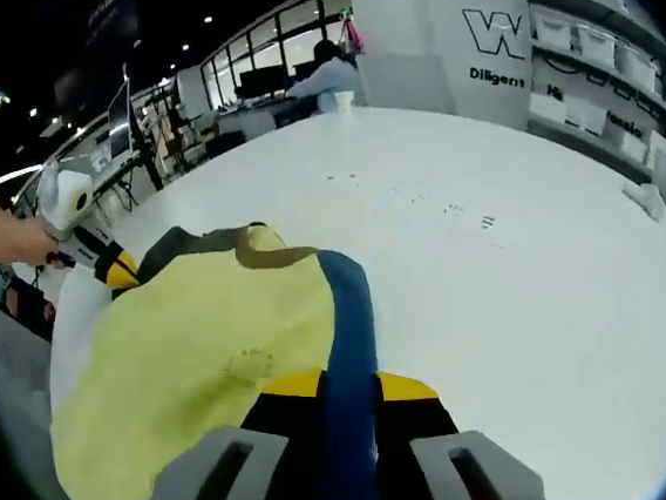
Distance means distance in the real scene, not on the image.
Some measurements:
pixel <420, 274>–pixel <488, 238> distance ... 0.090 meters
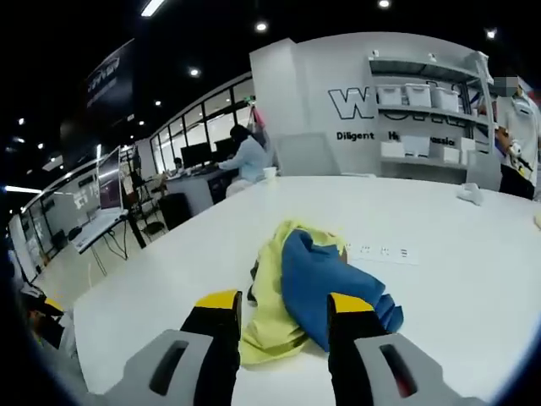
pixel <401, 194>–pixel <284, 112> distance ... 2.166 meters
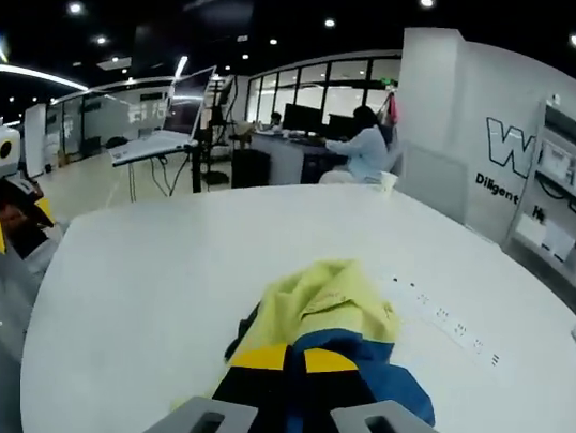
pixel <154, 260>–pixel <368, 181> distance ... 1.819 meters
